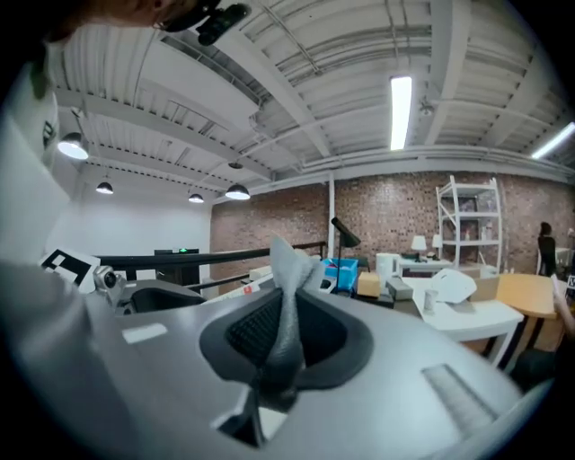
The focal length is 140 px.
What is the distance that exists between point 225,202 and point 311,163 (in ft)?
13.895

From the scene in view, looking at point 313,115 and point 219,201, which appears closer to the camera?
point 313,115

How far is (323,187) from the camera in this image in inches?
119.96

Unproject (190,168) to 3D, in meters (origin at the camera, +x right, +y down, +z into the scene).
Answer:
(-3.083, -1.736, 3.487)

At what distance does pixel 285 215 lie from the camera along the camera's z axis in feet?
11.769

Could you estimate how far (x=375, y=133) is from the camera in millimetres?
1945

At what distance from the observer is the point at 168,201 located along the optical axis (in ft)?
13.996

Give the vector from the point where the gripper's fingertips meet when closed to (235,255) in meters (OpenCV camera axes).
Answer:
(-0.431, 0.207, 0.949)

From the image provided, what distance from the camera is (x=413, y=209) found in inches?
76.83

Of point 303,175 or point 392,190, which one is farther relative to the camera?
point 303,175

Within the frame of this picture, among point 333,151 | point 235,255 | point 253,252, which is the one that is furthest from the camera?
point 333,151

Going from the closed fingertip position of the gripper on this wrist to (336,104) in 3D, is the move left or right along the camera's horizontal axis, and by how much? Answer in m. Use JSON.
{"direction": "right", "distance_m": 0.692}

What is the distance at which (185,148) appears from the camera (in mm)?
2464

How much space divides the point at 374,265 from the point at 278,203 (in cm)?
276.9

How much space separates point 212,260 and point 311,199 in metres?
2.701

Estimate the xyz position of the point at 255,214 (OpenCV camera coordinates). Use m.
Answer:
(-1.069, -0.316, 4.244)

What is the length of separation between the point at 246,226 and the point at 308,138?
326.6 centimetres

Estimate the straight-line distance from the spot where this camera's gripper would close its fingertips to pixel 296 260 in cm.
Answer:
2.6

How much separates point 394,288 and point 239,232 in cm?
466.9

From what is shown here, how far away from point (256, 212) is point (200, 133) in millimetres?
2661

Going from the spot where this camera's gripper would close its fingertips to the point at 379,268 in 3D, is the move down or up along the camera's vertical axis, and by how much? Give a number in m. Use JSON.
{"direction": "down", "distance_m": 0.319}

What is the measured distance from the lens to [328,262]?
1211 mm

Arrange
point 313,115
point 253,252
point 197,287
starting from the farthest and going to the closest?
point 313,115
point 253,252
point 197,287

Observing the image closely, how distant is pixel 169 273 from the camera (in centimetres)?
413.8

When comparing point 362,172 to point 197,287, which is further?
point 362,172

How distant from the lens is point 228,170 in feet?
12.446

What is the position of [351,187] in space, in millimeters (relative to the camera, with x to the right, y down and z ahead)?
(1326, -779, 2658)
